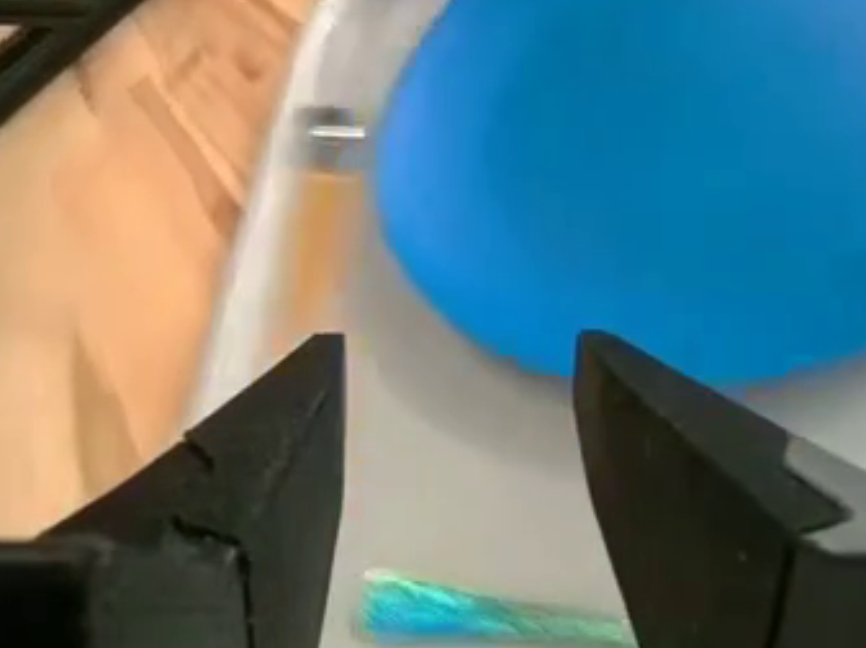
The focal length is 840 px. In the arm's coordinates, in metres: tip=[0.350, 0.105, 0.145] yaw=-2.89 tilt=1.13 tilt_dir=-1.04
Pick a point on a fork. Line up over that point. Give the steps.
Fork: at (492, 608)
Where the gripper would land: (740, 627)
Offset right in the image ≈ -0.066 m
Offset up in the image ≈ 0.013 m
Image right, in the arm's axes = (cos(yaw), sin(yaw)) = (cos(-2.89), sin(-2.89)) = (-0.969, -0.249)
Image up, in the arm's axes = (-sin(yaw), cos(yaw)) = (0.249, -0.969)
Move = offset right * image right + offset up * image up = -0.066 * (-0.969, -0.249) + 0.013 * (0.249, -0.969) = (0.067, 0.004) m
New position = tip + move = (0.350, 0.105) + (0.067, 0.004) = (0.417, 0.109) m
Length of the move = sqrt(0.067^2 + 0.004^2) = 0.067 m
Lined up to begin with (within 0.02 m)? 0.067 >= 0.02, so no
